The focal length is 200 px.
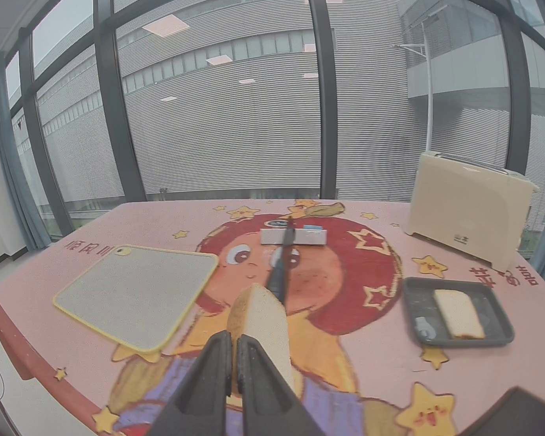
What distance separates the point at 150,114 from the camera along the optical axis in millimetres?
1276

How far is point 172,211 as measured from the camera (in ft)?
1.875

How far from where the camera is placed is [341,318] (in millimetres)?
226

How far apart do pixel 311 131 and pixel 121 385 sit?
135.9 centimetres

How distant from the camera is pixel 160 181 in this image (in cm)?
149.9

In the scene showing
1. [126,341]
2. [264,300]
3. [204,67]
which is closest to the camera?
[264,300]

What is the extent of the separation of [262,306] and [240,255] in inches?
9.53

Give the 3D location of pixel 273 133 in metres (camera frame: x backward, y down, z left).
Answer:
(-1.265, -0.536, -0.019)

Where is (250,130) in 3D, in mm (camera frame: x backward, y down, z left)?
(-1276, -564, 130)

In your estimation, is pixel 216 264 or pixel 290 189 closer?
pixel 216 264

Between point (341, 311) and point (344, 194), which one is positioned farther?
point (344, 194)

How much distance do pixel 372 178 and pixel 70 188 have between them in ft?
9.499

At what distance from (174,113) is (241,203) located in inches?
44.35

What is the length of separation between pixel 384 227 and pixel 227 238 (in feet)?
1.115

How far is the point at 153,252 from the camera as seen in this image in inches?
14.10

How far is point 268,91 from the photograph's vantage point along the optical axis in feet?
3.807

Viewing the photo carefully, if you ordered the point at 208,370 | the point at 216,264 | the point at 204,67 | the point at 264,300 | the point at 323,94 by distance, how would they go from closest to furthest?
the point at 208,370 → the point at 264,300 → the point at 216,264 → the point at 323,94 → the point at 204,67

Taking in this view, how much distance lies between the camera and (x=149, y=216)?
550mm

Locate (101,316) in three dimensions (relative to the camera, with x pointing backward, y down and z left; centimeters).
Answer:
(-20.3, 13.6, 23.2)

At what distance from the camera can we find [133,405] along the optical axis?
11.5cm

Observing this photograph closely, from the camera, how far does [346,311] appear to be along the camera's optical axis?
23.6 cm

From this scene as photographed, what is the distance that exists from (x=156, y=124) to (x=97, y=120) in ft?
2.144
